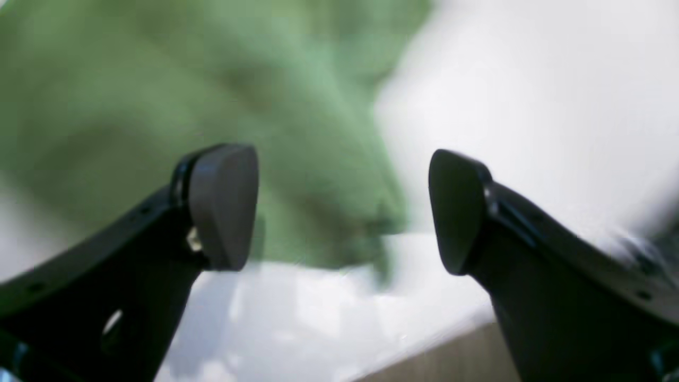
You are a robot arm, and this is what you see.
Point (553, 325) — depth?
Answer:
5.7 cm
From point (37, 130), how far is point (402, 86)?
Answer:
26.1 cm
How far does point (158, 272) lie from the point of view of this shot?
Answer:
6.6 cm
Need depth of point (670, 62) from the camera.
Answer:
28.9 cm
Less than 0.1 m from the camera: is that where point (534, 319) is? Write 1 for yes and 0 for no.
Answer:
1
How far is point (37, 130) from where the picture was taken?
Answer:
17.6 cm
